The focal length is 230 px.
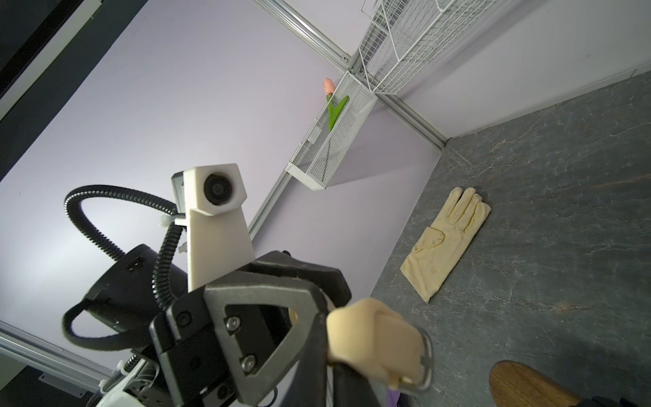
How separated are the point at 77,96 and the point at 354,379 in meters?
0.849

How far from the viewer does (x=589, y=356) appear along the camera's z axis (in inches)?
9.63

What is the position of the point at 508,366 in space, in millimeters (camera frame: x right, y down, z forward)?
(181, 158, 228)

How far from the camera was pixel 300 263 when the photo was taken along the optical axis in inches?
4.95

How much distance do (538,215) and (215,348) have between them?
0.473 m

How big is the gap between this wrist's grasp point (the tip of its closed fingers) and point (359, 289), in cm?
64.2

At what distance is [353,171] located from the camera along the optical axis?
2.354ft

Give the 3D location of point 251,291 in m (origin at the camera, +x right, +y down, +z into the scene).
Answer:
(-0.037, 0.042, 0.111)

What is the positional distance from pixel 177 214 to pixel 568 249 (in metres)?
0.458

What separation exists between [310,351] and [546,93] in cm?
64.9

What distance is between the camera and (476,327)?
1.184 ft

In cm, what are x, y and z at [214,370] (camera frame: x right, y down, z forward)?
(-6.1, 8.7, 12.3)

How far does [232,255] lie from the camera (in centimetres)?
15.2

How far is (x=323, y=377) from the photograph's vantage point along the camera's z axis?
0.060 m

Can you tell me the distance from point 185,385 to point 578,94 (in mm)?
681

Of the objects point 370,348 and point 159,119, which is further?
point 159,119

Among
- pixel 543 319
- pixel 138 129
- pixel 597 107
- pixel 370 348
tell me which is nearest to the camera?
pixel 370 348

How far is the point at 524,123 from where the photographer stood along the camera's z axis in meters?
0.495

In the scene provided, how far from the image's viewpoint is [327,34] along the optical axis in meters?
0.691

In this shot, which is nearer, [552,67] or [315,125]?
[552,67]

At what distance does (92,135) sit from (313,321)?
2.523 ft

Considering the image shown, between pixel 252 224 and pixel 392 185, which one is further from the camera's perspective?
pixel 392 185

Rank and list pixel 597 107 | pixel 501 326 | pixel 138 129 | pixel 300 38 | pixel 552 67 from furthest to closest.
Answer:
pixel 300 38
pixel 138 129
pixel 552 67
pixel 597 107
pixel 501 326

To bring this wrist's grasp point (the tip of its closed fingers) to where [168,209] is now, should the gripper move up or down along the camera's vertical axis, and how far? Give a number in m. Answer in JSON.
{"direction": "up", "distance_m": 0.044}

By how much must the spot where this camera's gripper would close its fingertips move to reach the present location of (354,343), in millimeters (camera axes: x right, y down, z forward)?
(7, -12, -31)

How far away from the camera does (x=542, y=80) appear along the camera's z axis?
1.483 ft

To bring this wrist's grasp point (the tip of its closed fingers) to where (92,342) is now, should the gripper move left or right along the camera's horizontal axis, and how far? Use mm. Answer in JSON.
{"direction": "left", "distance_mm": 153}
